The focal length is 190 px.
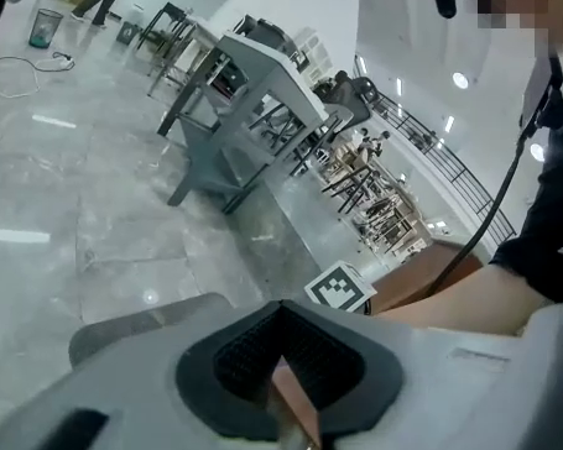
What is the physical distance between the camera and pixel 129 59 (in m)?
1.256

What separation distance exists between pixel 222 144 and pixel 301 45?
131.59 inches

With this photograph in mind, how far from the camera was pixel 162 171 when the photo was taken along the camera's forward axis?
87.1cm

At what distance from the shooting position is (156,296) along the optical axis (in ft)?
1.733

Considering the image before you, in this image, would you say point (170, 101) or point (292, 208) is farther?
point (170, 101)

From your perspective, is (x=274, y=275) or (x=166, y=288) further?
(x=274, y=275)

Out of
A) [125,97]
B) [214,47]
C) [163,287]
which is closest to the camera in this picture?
[163,287]

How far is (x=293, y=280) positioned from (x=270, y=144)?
4.510 ft

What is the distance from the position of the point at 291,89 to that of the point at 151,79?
194.0 cm

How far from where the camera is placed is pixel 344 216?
2.269m

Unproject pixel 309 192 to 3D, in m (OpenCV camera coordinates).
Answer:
(0.266, -0.304, 1.706)

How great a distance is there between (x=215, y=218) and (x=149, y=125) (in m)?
0.816

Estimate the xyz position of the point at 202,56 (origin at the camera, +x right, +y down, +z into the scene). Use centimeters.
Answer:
(-74.7, -159.0, 127.2)

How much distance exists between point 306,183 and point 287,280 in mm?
1164

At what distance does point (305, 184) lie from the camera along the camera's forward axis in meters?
1.756

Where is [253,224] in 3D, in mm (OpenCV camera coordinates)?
(-159, -3, 1034)

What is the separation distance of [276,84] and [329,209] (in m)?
1.471

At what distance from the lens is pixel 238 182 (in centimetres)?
106.6

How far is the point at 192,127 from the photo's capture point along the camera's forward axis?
1046 mm

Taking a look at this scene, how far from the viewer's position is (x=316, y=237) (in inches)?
41.24

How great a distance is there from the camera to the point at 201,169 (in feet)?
2.358

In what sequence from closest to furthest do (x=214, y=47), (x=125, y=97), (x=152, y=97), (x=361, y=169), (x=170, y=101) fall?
(x=214, y=47) < (x=125, y=97) < (x=152, y=97) < (x=170, y=101) < (x=361, y=169)

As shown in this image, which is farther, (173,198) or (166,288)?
(173,198)
